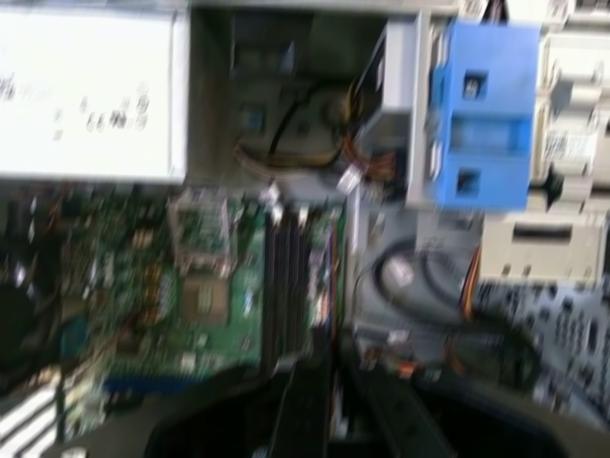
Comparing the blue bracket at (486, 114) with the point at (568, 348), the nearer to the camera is the blue bracket at (486, 114).
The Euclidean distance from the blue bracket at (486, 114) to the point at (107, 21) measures 17.7 centimetres.
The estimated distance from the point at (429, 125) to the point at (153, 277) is 25.0 centimetres.
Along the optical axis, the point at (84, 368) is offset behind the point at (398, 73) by 15.7 centimetres.
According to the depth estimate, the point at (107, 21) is 17.1 centimetres from the camera.
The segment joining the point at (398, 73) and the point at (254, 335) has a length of 24.2 centimetres.
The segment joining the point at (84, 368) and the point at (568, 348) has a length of 38.7 centimetres.
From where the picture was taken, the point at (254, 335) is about 32.9 centimetres away.
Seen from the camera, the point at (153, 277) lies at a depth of 31.7 centimetres.
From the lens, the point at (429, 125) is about 17.3 centimetres away.
